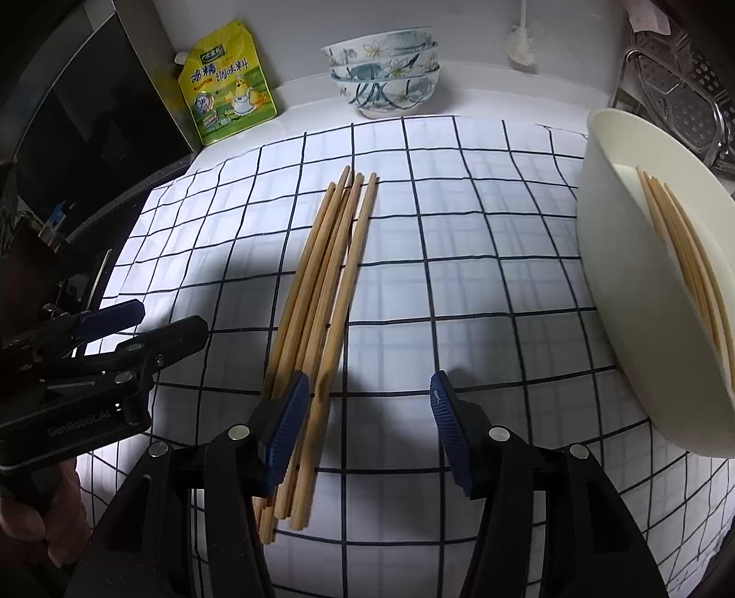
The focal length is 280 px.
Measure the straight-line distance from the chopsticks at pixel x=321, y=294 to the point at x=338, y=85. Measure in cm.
around 23.0 cm
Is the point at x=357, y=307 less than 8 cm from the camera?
no
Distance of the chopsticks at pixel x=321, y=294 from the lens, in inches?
around 6.5 in
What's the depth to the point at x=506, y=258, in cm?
around 16.2 cm
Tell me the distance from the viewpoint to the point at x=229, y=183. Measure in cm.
around 23.6 cm
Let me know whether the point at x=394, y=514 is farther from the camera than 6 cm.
yes
